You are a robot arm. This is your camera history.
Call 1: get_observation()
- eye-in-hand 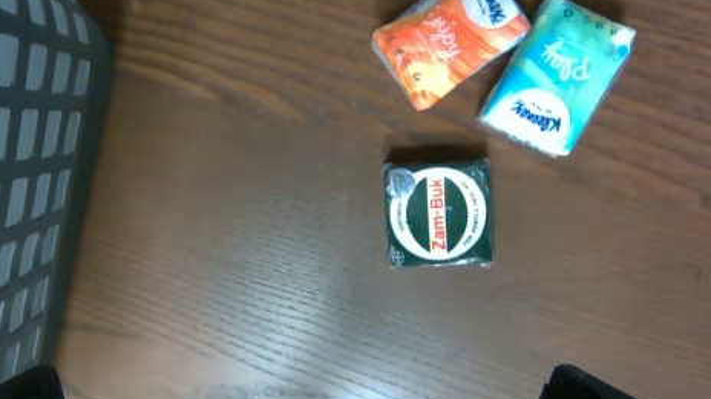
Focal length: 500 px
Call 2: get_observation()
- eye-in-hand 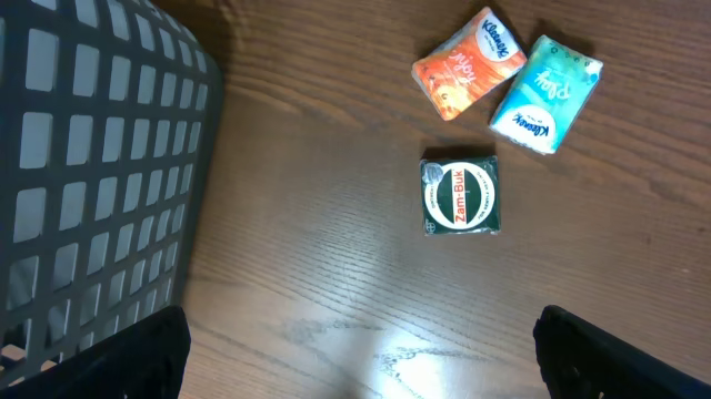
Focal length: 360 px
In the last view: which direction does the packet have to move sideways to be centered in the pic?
left
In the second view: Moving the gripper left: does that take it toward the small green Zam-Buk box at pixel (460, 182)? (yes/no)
no
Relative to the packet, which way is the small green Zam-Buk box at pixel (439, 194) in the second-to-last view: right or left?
left
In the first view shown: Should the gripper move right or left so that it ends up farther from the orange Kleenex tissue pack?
left
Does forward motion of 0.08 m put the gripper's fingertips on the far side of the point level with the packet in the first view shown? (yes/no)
no
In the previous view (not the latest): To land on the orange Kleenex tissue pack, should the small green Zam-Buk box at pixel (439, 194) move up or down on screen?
up
